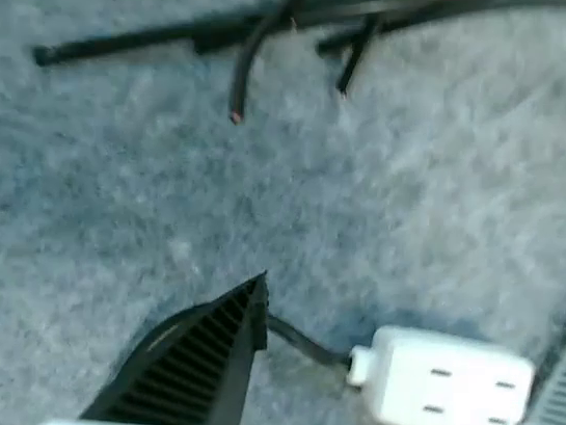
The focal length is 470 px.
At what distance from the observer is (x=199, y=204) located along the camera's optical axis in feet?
0.684

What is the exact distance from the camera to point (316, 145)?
0.201m

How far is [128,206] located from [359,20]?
13.2cm

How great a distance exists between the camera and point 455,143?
0.186 meters

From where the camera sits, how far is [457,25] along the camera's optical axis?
194 mm

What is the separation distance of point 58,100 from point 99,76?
24mm

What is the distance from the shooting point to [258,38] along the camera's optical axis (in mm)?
214

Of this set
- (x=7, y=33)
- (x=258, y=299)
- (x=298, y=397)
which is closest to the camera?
(x=258, y=299)

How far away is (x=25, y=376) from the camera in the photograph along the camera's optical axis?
0.212 m

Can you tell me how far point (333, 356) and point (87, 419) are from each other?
113mm

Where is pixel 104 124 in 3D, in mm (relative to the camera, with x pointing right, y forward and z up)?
(-86, 229, 42)

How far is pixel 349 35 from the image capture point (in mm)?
207

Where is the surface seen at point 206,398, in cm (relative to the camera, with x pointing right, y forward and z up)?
(-1.5, 9.2, -3.7)

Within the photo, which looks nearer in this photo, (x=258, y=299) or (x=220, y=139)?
(x=258, y=299)

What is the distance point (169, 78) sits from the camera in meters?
0.226

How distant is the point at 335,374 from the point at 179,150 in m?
0.120

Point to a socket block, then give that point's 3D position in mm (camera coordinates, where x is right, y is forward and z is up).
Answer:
(445, 384), at (53, 152, -57)

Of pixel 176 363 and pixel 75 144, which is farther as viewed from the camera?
pixel 75 144
